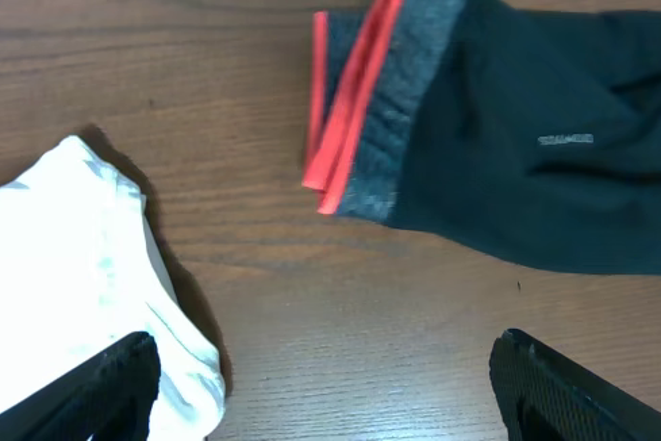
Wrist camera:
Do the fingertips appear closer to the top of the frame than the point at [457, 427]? yep
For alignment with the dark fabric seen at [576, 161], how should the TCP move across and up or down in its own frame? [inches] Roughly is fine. 7 inches right, 2 inches down
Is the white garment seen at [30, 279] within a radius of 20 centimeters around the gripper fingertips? nope
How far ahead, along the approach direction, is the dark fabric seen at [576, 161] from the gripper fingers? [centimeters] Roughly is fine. approximately 23 centimeters
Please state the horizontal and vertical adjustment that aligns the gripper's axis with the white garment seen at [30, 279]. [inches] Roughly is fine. 8 inches left, 4 inches down
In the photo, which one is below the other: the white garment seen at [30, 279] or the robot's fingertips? the robot's fingertips
